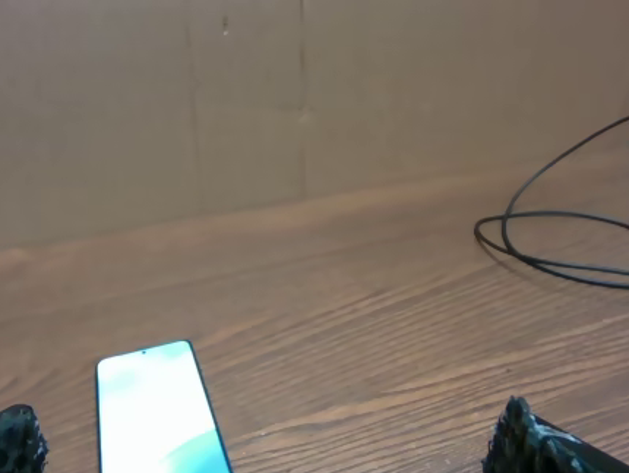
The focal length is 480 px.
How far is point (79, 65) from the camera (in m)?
0.492
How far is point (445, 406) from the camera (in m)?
0.327
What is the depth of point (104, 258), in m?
0.526
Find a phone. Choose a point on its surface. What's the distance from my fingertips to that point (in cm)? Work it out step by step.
Where the fingertips would meet: pixel (271, 433), depth ≈ 9.5 cm
Phone: pixel (166, 470), depth ≈ 27.8 cm
Ahead = object depth − fingertip depth = 27.8 − 9.5 = 18.3 cm
Right of the fingertips ≈ -6.4 cm
Down from the fingertips ≈ 8.7 cm
Total distance = √(ahead² + right² + down²) = √(18.3² + (-6.4)² + 8.7²) = 21.2 cm
